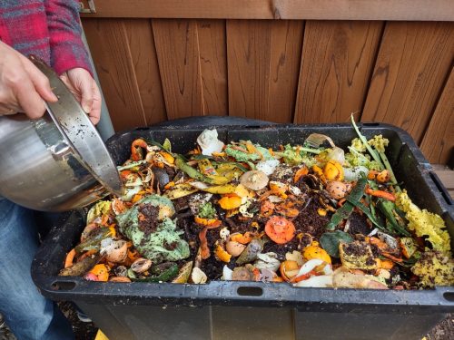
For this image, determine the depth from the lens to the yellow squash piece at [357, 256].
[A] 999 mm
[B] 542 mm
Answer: [A] 999 mm
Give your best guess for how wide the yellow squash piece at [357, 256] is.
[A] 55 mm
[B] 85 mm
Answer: [A] 55 mm
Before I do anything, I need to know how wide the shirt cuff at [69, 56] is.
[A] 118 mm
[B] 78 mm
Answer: [B] 78 mm
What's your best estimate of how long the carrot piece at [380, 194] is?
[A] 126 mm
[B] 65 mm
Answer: [B] 65 mm
